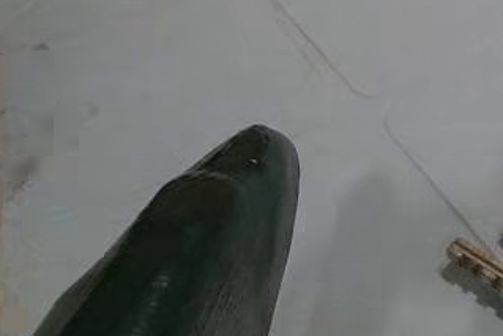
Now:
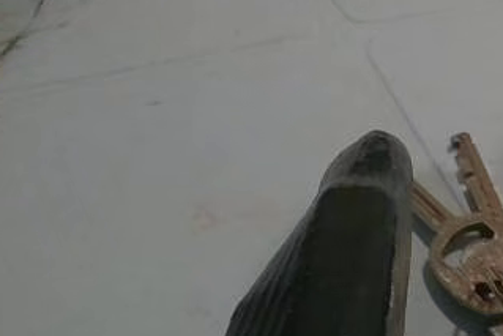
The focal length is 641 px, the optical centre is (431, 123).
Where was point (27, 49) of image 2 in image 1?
[45, 172]
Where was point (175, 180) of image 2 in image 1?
hidden
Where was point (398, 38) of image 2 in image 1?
[411, 113]
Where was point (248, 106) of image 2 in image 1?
hidden
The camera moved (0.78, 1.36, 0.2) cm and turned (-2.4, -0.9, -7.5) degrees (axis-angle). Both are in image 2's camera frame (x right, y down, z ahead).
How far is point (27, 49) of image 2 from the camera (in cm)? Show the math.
Same point in image 1: (45, 172)
Lens distortion: small
Corrected for the turn = (45, 172) rotated by (2.4, 0.9, 7.5) degrees = (58, 95)
Shift in y = 95 - 49 = 46 px
Pixels from centre = 95 - 123 = -28 px
Depth = (focal length × move down - pixels from centre × move ahead) / shift = (641 × 1.36 - (-28) × 0.2) / 46 = (871.76 - (-5.6)) / 46 = 877.36 / 46 = 19.1 cm
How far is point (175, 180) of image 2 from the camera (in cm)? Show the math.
Same point in image 1: hidden, so can't triangulate
Depth by eye ≈ 14.7 cm
